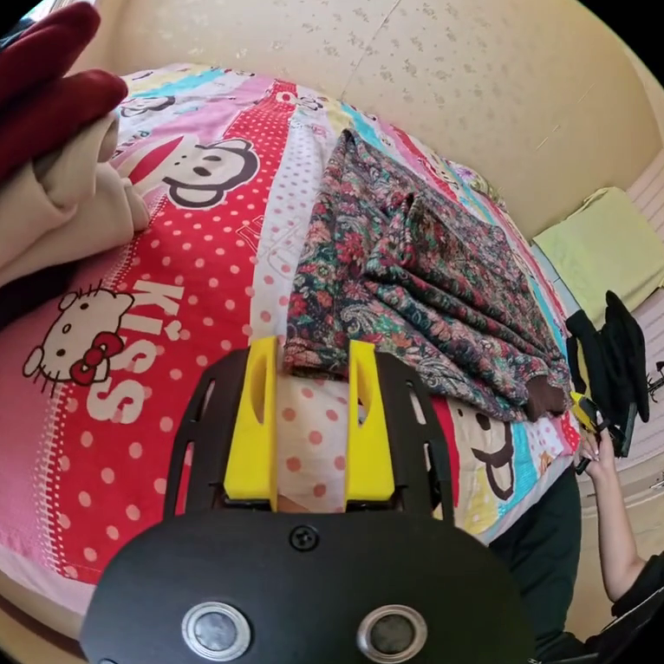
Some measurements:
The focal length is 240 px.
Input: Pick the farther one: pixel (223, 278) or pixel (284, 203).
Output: pixel (284, 203)
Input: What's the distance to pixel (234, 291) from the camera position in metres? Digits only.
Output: 0.162
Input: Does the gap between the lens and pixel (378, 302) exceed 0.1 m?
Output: yes
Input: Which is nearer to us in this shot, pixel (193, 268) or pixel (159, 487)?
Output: pixel (159, 487)
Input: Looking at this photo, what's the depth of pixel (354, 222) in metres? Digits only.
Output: 0.250
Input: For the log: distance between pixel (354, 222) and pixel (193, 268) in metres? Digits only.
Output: 0.169
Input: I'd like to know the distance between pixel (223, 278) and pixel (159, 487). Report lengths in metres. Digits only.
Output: 0.138
